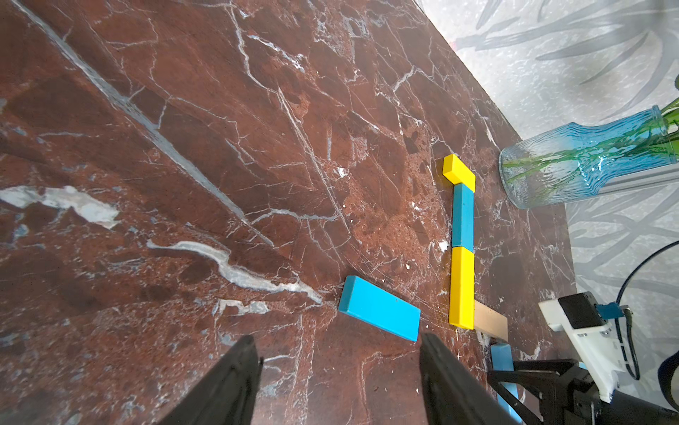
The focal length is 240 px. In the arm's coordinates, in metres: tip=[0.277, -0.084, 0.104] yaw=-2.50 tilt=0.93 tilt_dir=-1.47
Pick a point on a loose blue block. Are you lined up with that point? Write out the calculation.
Loose blue block: at (379, 318)
Spot straight below the gripper: (261, 320)
Error right in the picture ≈ 0.098 m
Error up in the picture ≈ -0.004 m
Picture right, in the arm's axes = (cos(yaw), sin(yaw)) = (cos(-2.50), sin(-2.50)) = (-0.801, -0.598)
Picture up, in the arm's axes = (-sin(yaw), cos(yaw)) = (0.598, -0.801)
Move = error right × picture right + error up × picture up = 0.098 × (-0.801, -0.598) + (-0.004) × (0.598, -0.801) = (-0.081, -0.055) m
Target = tip + move = (0.277, -0.084) + (-0.081, -0.055) = (0.196, -0.139) m
Length of the move = √((-0.081)² + (-0.055)²) = 0.098 m
Lined up (within 0.02 m)? 0.098 ≥ 0.02, so no
